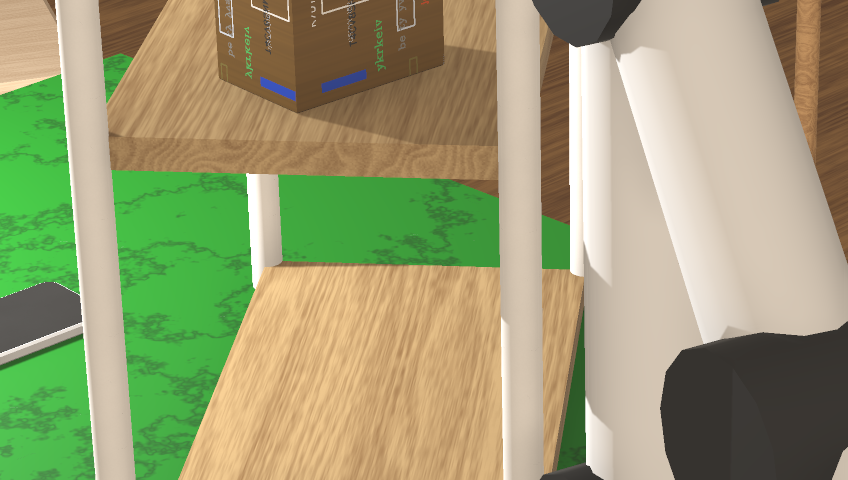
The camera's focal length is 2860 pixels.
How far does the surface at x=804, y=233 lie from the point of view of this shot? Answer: 1.2 meters
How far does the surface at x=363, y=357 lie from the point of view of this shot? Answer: 1.8 meters
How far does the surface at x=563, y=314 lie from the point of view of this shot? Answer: 1.8 meters
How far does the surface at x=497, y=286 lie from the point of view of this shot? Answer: 1.9 meters
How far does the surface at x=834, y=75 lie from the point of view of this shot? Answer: 3.9 meters
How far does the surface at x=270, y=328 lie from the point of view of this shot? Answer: 1.8 meters
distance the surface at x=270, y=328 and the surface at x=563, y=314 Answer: 0.2 meters
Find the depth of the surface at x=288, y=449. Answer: 1.7 meters
